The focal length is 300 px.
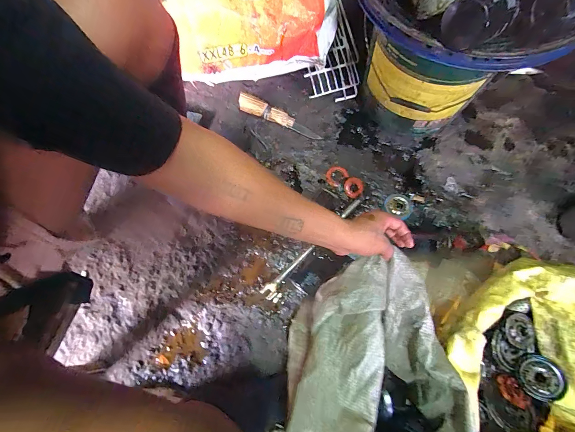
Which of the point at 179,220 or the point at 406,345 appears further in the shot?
the point at 179,220

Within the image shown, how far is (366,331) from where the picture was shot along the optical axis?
45.1 centimetres

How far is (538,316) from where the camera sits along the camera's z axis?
559mm

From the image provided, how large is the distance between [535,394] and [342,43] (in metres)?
0.89

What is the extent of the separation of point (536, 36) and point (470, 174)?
368mm

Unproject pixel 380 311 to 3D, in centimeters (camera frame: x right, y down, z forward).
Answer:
(14.1, 14.5, 45.4)

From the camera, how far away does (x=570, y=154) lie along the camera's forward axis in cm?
75.1

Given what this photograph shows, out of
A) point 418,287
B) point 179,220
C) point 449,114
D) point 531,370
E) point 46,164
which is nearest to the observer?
point 46,164

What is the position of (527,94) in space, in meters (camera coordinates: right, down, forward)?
(0.671, -0.338, 0.835)

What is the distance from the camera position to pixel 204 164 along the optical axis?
31.4 centimetres

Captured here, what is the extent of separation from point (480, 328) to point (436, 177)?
39.9 centimetres

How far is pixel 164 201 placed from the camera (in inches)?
29.11

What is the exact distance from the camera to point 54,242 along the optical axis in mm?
393

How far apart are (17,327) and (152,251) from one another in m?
0.34

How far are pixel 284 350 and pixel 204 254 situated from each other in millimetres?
288

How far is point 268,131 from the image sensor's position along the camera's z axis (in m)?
0.79

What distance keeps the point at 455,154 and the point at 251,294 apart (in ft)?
2.04

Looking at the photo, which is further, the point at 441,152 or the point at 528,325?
the point at 441,152

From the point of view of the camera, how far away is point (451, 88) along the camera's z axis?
22.62 inches

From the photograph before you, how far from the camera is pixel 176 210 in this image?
2.422 ft

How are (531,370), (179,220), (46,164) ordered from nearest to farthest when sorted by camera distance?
(46,164)
(531,370)
(179,220)

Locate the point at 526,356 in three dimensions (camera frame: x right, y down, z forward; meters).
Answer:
(0.442, 0.260, 0.553)

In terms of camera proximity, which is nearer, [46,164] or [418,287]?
[46,164]
